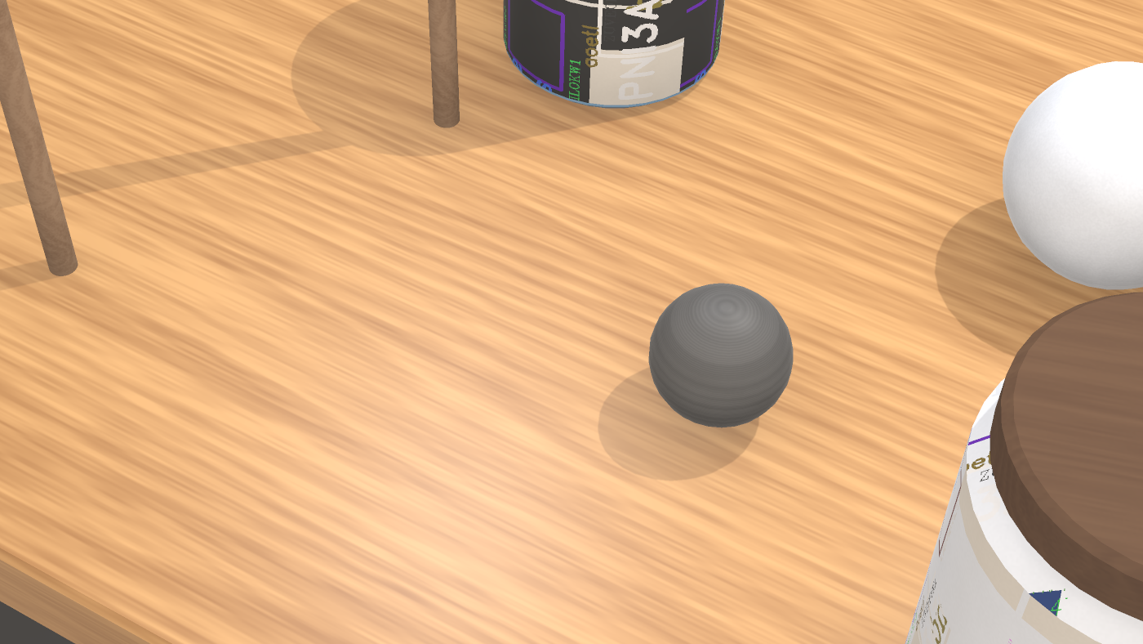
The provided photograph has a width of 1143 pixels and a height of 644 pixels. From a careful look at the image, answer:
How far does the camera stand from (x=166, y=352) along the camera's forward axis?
0.512 metres

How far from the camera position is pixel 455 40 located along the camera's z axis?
0.554 metres

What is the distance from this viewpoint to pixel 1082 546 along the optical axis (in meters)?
0.323

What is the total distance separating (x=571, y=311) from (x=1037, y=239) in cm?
13.7

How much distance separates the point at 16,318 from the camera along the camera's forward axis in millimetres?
519

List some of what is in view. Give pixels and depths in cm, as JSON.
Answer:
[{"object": "ball", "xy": [721, 355], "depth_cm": 47.0}]

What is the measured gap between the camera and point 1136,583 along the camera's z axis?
32.0 centimetres

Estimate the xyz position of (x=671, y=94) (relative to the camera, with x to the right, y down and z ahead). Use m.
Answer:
(0.033, -0.075, 0.583)

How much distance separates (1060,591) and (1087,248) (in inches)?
7.45

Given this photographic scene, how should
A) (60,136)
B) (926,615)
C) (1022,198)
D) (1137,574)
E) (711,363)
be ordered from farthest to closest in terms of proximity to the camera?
1. (60,136)
2. (1022,198)
3. (711,363)
4. (926,615)
5. (1137,574)

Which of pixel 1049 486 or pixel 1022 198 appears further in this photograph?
pixel 1022 198

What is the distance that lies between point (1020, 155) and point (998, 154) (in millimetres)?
65

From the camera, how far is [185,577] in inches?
18.16

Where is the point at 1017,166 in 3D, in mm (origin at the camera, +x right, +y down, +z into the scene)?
(129, -45, 512)

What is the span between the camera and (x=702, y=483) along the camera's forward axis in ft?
1.591

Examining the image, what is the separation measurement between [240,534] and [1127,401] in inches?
9.33

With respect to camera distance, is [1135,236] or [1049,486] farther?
[1135,236]

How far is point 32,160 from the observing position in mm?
495
